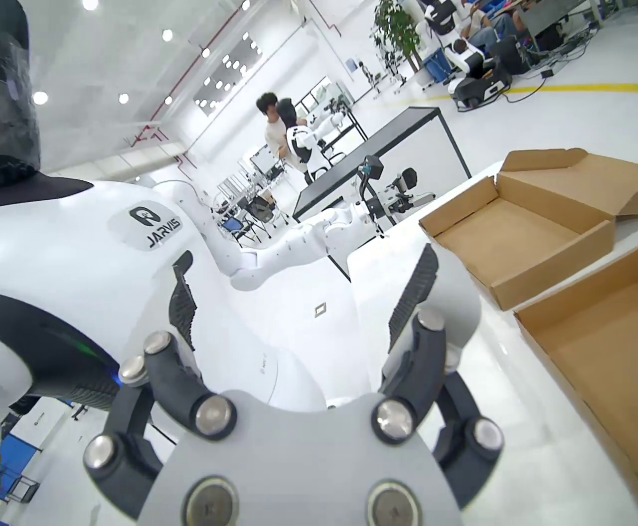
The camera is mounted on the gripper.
### Which of the spot at 460,13 or the spot at 72,116 is the shorter distance from the camera?
spot at 460,13

### Estimate the true distance between the spot at 72,116 and the spot at 99,106. Give it in m. Number only.
0.50

### Is it the case that the spot at 99,106 is closer to the camera than the spot at 173,375?
no

